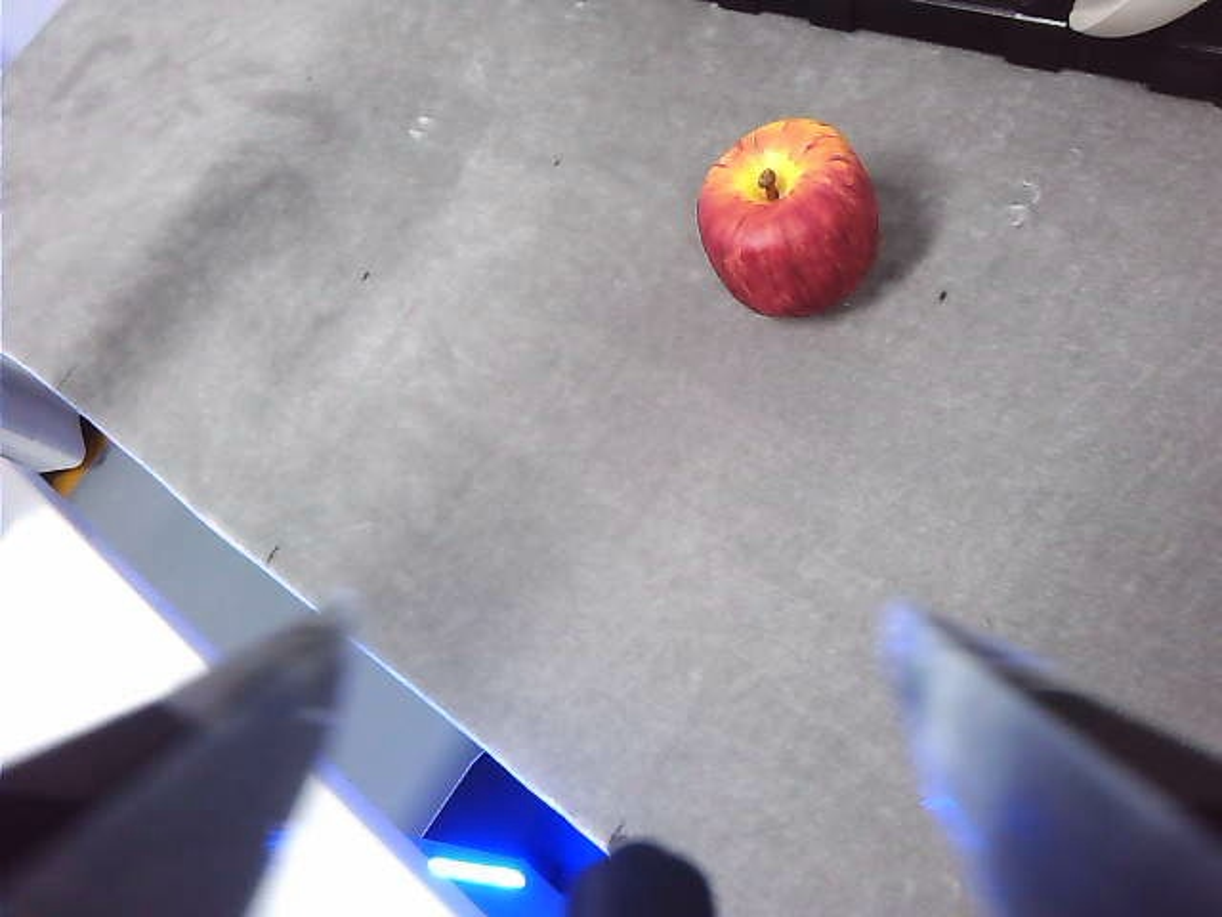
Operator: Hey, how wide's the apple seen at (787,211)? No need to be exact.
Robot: approximately 7 centimetres
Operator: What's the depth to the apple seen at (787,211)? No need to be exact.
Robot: approximately 32 centimetres
